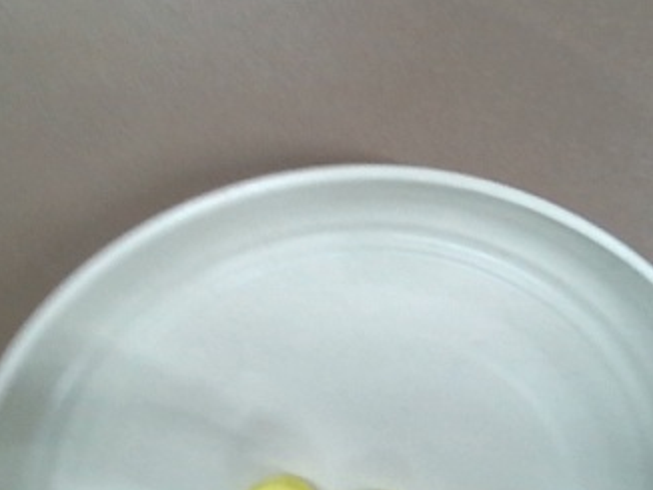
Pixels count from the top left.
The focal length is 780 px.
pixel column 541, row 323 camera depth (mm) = 187
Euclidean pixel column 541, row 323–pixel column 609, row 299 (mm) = 17
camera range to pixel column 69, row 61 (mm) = 190
